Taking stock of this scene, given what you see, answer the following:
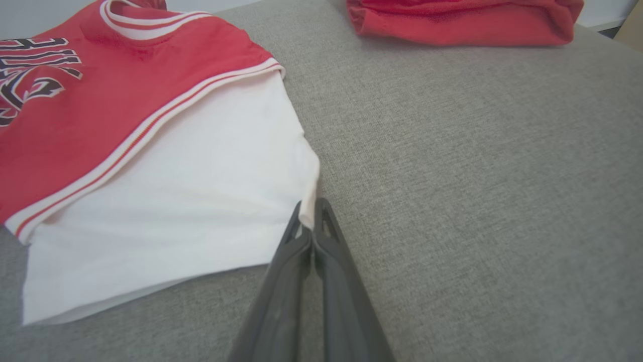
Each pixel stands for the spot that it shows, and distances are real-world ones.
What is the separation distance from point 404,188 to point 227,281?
8.2cm

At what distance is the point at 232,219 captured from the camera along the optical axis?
0.354 feet

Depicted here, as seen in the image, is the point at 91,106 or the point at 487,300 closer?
the point at 487,300

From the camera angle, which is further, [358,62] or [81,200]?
[358,62]

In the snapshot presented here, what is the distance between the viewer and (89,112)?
149mm

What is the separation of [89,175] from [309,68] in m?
0.14

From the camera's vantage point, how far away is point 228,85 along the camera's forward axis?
0.489 feet

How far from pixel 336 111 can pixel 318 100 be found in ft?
0.05

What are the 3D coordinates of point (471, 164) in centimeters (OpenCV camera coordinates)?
(6.7, -1.6, 10.7)

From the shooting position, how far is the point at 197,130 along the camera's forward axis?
0.13m

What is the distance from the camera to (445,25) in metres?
0.15

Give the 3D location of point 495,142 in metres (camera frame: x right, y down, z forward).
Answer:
(0.081, -0.027, 0.112)

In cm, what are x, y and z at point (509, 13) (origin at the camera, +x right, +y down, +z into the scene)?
(11.5, -11.4, 14.2)

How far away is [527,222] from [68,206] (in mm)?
206

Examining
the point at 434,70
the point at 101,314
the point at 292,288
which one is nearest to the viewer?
the point at 292,288

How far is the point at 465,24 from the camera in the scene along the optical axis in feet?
0.48

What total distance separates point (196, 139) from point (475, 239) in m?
0.14

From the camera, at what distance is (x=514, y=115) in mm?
119

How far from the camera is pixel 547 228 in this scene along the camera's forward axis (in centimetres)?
9.0

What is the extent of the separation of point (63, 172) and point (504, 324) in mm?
210

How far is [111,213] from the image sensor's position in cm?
11.3

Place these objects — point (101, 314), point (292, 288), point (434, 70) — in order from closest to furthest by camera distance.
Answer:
point (292, 288) < point (101, 314) < point (434, 70)

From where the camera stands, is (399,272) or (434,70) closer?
(399,272)
